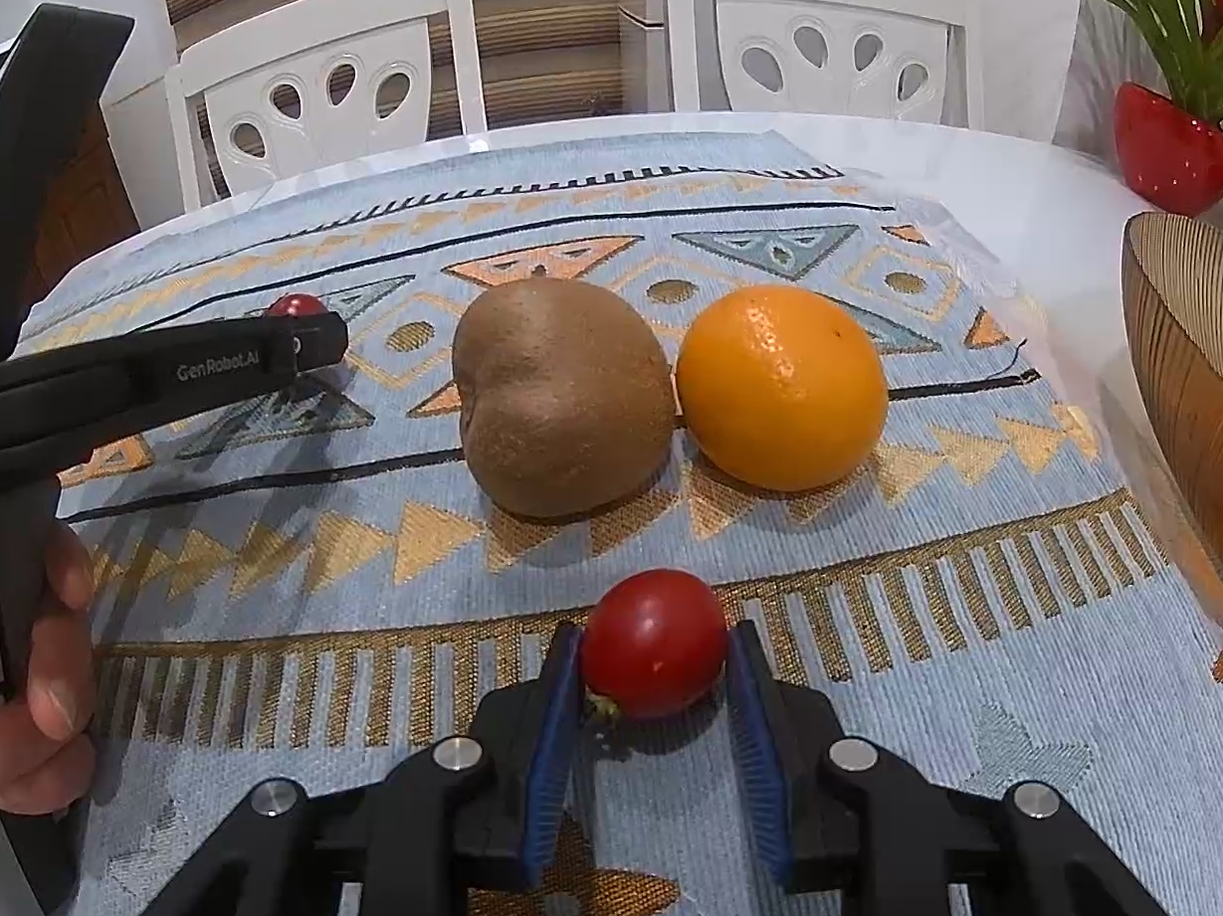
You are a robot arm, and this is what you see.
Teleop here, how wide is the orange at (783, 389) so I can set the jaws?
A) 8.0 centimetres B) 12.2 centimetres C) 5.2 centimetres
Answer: C
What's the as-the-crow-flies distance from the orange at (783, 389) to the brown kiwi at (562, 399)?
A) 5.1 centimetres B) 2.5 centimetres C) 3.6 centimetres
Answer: A
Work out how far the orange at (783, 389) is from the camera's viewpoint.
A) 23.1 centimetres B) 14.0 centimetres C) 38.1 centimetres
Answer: B
